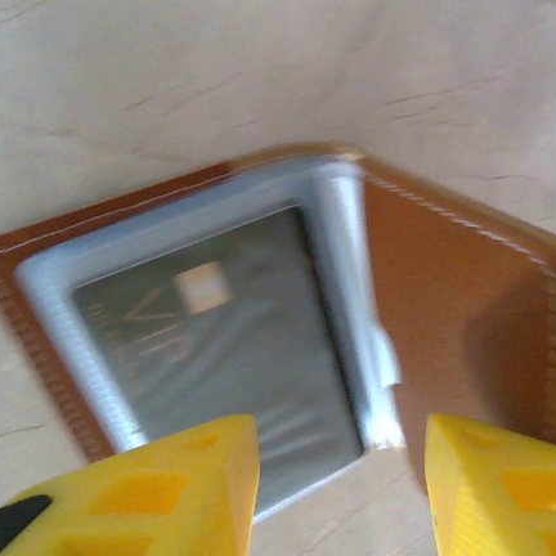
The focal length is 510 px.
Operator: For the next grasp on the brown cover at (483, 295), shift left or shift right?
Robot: right
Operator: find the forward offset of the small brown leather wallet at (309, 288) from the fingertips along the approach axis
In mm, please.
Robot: 55 mm
